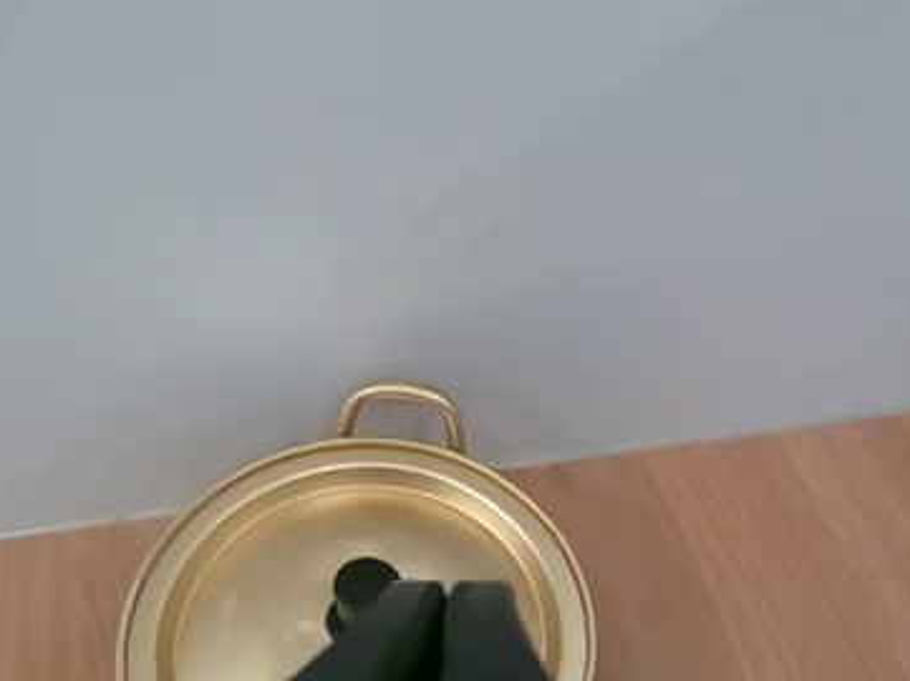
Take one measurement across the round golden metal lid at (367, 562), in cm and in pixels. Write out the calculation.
True size ≈ 16.4 cm
Edges: (131, 593), (563, 537)
Size in pixels = √((563 − 131)² + (593 − 537)²) = 436 px
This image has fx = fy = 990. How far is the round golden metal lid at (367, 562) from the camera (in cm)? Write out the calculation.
Distance = focal length × true size ÷ size in pixels = 990 × 16.4 ÷ 436 = 37.2 cm
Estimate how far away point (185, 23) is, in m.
0.290
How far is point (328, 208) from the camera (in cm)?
35.6
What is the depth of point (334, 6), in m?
0.299
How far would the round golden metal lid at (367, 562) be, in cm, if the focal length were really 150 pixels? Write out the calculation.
Distance = focal length × true size ÷ size in pixels = 150 × 16.4 ÷ 436 = 5.6 cm
